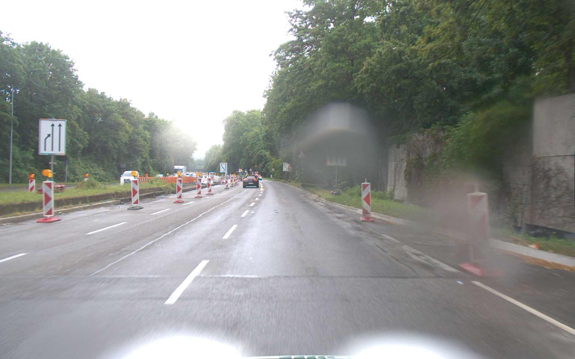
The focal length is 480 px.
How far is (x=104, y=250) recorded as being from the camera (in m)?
9.80

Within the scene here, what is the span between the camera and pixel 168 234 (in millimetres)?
12490

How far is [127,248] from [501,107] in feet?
61.2

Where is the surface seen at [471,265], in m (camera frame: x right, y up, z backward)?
(2.99, -1.42, -8.08)

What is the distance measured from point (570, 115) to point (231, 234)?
915 centimetres

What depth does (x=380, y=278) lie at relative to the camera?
24.3ft

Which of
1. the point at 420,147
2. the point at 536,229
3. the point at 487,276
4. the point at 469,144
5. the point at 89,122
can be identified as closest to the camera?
the point at 487,276

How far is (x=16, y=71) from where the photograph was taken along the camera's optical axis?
159ft

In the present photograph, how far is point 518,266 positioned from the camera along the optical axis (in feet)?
27.4

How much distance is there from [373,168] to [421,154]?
1757 centimetres

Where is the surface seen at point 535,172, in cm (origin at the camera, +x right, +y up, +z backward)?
(712, 13, -1414)

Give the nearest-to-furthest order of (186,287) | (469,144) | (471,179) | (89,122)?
(186,287)
(471,179)
(469,144)
(89,122)

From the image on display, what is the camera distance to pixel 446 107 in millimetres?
27993

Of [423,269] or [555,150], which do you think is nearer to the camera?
[423,269]

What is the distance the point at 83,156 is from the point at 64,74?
20519mm

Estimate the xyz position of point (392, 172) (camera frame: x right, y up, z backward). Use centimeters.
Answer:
(664, 28, -3196)

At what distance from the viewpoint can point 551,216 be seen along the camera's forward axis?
13.0 m

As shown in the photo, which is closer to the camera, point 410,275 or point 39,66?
point 410,275

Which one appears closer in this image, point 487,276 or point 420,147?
point 487,276

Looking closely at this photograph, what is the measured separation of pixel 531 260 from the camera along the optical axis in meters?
8.73

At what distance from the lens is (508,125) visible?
1960 centimetres

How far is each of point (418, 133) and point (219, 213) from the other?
13560 millimetres

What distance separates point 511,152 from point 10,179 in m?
48.9
